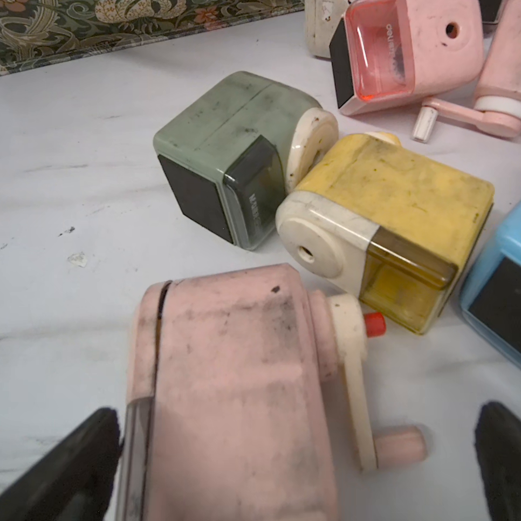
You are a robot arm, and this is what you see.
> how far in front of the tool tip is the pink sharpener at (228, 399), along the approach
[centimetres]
Roughly 1.1cm.
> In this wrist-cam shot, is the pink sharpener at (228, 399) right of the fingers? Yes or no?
No.
